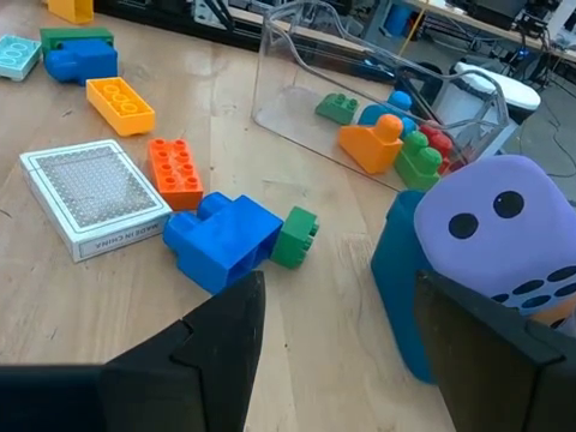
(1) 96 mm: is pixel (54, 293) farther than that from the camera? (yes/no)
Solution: Yes.
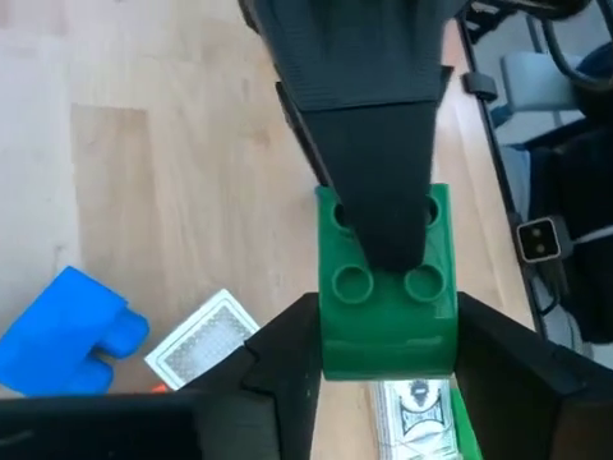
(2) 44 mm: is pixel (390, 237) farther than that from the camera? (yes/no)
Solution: Yes.
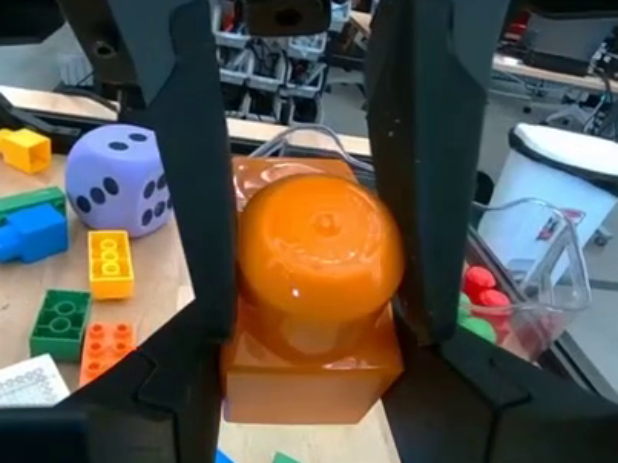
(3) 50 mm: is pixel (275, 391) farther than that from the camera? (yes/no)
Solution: Yes.
